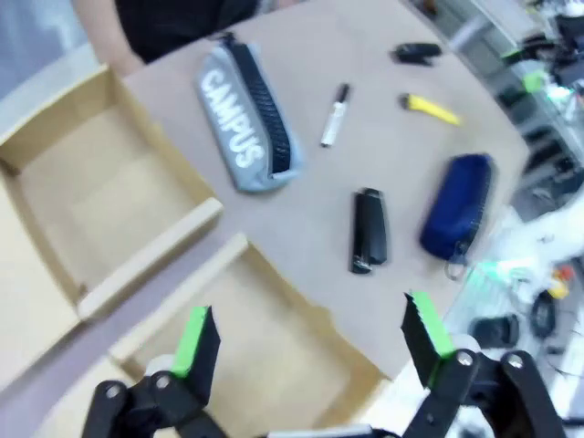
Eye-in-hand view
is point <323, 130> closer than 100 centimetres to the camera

yes

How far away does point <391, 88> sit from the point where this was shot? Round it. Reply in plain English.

In camera coordinates, point <391, 88> has a depth of 58 centimetres.

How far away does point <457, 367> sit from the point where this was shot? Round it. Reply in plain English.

The estimated depth of point <457, 367> from the camera is 8 centimetres.

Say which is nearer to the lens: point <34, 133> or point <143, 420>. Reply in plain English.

Between point <34, 133> and point <143, 420>, the lens is nearest to point <143, 420>.

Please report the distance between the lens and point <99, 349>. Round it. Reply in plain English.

Judging by eye, point <99, 349> is 32 centimetres from the camera.

